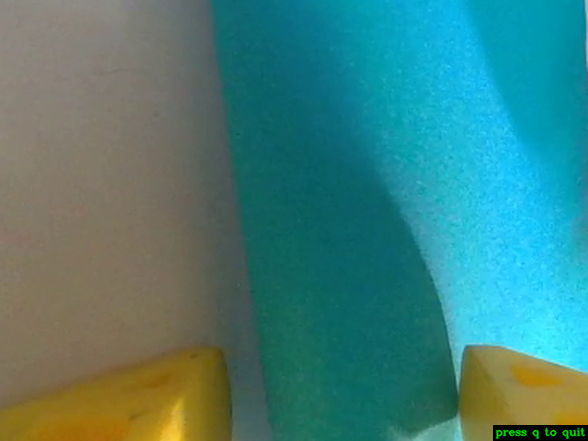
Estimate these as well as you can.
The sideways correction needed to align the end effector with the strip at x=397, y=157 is 0.9 centimetres to the right.
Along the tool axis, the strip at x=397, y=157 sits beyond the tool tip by 2.0 centimetres.
